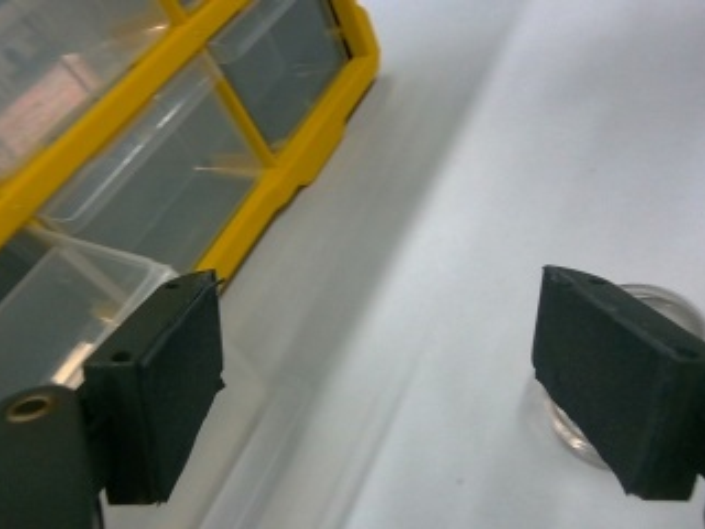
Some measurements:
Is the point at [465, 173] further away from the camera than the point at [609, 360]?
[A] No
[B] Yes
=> [B] Yes
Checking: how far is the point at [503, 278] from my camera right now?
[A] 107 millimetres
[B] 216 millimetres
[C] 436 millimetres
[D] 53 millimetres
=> [B] 216 millimetres
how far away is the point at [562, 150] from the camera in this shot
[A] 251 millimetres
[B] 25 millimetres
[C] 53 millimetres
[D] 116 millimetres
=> [A] 251 millimetres
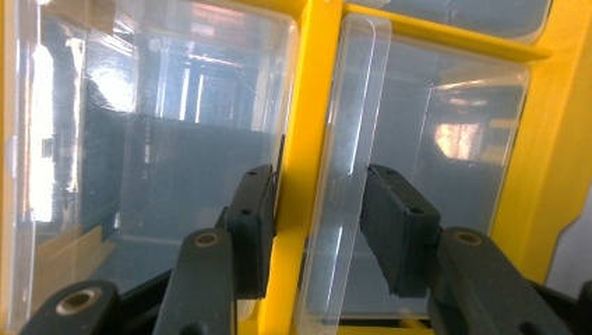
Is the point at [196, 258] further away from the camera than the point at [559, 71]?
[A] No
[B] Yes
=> [A] No
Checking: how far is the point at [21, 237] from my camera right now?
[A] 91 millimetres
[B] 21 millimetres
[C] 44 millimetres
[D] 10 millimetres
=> [A] 91 millimetres
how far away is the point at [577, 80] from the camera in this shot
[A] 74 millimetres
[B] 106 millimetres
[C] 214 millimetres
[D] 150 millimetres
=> [B] 106 millimetres
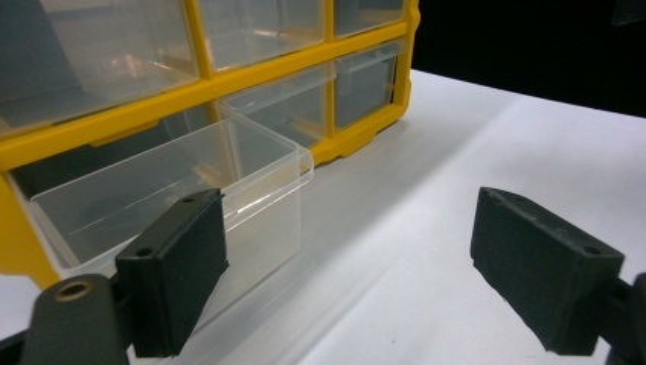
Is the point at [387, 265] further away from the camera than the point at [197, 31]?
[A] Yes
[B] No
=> [A] Yes
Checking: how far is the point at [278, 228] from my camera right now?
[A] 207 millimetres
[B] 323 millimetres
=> [A] 207 millimetres
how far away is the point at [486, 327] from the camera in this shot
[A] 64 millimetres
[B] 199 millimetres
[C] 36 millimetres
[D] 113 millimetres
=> [B] 199 millimetres
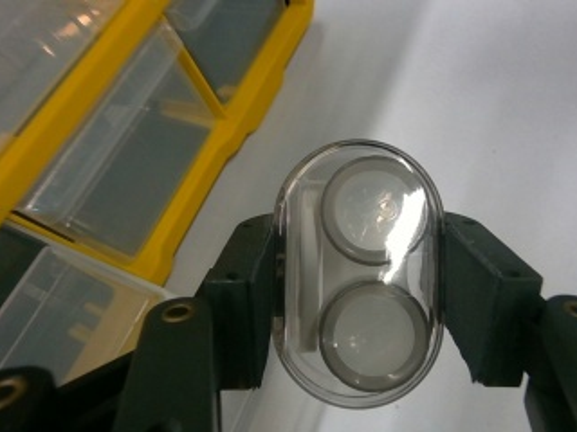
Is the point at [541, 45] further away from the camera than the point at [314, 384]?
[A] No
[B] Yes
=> [B] Yes
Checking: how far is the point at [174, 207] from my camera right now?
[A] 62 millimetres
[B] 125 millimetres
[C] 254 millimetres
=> [C] 254 millimetres
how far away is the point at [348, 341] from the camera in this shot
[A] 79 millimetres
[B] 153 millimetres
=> [A] 79 millimetres
